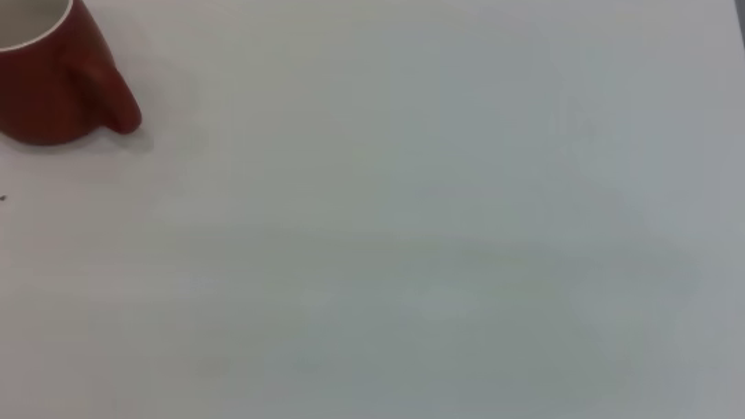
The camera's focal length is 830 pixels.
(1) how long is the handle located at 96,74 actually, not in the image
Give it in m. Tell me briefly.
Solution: About 0.060 meters, I think.
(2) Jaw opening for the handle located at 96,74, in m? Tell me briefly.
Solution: About 0.024 meters across.
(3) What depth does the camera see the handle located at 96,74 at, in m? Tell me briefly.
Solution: It's about 0.524 meters away.
